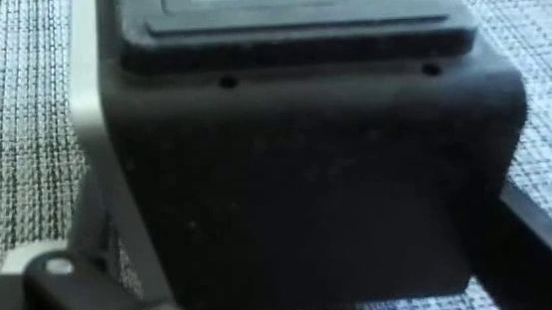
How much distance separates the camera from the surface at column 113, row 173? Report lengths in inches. 4.9 in
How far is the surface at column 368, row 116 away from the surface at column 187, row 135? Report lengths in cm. 3.1 cm
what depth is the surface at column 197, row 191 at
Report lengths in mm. 131 mm
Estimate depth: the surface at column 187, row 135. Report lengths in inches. 4.9 in
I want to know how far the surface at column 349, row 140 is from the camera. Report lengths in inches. 5.2 in
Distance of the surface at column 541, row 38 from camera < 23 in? yes
